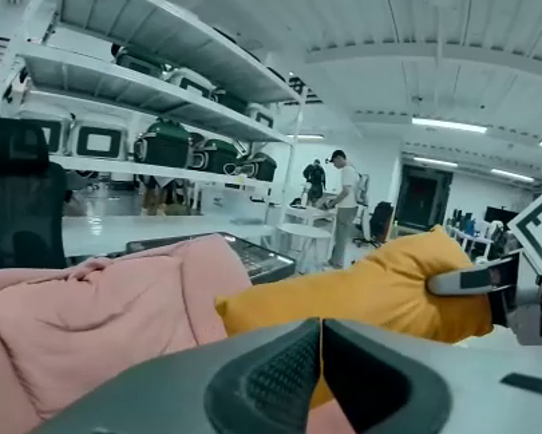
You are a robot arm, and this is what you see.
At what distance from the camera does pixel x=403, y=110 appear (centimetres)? The depth is 310cm.
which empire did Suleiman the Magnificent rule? the Ottoman Empire
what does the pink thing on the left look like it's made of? soft fabric
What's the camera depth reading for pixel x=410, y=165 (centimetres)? I'd say 455cm.
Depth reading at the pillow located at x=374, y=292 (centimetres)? 18cm from the camera.
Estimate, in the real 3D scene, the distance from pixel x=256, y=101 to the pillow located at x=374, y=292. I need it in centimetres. I'd say 232cm.
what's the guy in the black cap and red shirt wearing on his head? a black cap, but his shirt is white, not red
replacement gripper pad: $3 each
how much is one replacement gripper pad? $3
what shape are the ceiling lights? long, thin strips
